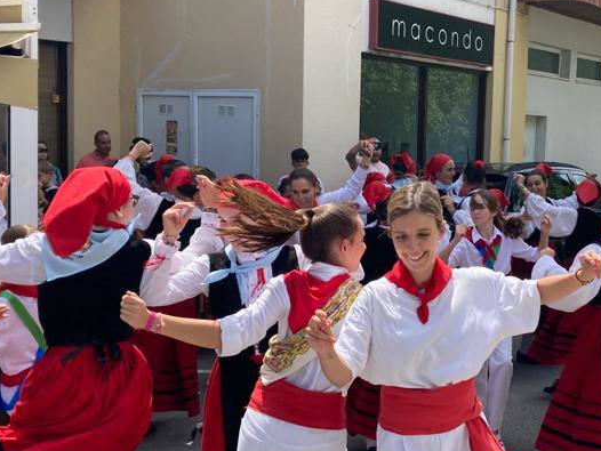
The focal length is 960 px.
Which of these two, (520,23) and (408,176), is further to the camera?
(520,23)

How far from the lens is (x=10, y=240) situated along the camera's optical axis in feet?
15.6

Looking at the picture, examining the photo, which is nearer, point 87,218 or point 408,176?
point 87,218

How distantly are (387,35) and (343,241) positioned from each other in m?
9.63

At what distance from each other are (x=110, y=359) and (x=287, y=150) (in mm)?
8162

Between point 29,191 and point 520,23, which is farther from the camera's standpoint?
point 520,23

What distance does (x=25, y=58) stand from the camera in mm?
6201

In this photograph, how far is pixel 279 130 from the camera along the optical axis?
1181cm

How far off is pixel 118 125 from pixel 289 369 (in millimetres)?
10545

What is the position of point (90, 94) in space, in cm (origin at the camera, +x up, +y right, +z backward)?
(171, -271, -1294)

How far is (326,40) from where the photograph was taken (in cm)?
1187

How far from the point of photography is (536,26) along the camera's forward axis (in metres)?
16.3

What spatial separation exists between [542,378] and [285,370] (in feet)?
17.3

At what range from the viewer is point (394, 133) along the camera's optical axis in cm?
1376

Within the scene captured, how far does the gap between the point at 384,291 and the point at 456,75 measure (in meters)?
12.0

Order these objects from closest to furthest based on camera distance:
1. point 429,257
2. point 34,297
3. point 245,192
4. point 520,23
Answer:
point 429,257, point 245,192, point 34,297, point 520,23

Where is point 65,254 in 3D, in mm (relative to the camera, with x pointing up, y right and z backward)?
(-105, -848, -3609)

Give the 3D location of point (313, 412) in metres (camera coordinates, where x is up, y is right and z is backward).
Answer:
(-0.65, 0.05, -3.31)

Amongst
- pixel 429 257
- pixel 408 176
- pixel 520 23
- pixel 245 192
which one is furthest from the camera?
pixel 520 23

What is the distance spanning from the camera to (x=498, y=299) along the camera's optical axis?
3.24m

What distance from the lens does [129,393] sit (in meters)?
3.74

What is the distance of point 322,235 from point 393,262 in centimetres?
317

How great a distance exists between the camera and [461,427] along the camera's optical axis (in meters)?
3.17
